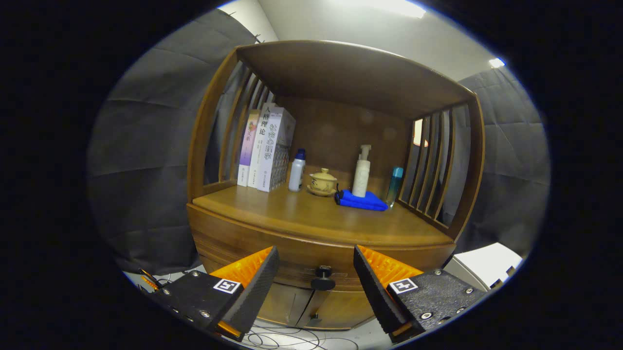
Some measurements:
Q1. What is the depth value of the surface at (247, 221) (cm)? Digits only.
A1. 22.7

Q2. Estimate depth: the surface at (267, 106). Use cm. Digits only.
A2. 36.9

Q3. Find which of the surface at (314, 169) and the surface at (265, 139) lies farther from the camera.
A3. surface at (314, 169)

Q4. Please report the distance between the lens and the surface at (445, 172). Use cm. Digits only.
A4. 29.5

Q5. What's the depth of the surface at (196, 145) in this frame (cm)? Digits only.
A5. 21.0

